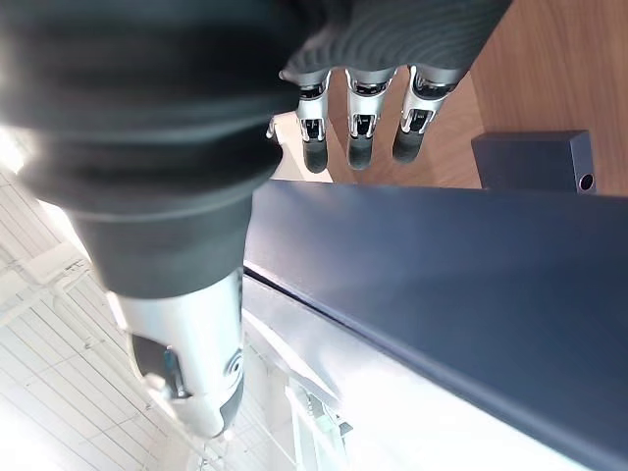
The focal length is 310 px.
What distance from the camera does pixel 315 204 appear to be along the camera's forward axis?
163mm

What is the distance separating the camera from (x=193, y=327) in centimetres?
6.8

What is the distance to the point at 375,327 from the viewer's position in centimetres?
8.7

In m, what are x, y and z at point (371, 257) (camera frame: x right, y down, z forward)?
(0.026, 0.003, 0.110)

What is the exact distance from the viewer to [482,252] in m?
0.091

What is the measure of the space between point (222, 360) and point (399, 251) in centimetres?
6.7

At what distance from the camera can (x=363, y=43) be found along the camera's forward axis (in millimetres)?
71

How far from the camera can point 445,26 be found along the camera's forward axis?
6.8 cm

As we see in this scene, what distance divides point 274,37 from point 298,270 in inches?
3.25

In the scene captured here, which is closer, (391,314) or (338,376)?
(391,314)

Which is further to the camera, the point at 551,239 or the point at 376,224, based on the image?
the point at 376,224

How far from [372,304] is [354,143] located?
114 millimetres

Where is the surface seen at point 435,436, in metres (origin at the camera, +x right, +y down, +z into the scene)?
(0.044, 0.060, 0.100)

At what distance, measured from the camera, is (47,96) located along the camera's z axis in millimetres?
43

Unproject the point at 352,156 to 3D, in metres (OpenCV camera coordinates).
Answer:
(0.032, -0.057, 0.187)

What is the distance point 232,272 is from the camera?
7.0cm

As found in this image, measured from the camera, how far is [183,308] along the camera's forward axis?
0.065 m

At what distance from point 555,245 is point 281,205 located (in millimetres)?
125

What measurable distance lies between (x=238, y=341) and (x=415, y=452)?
0.365 feet

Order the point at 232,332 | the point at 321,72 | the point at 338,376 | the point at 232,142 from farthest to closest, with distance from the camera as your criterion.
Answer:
the point at 338,376 → the point at 321,72 → the point at 232,332 → the point at 232,142

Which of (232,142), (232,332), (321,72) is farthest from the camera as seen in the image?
(321,72)

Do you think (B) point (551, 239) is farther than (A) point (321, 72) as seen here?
No
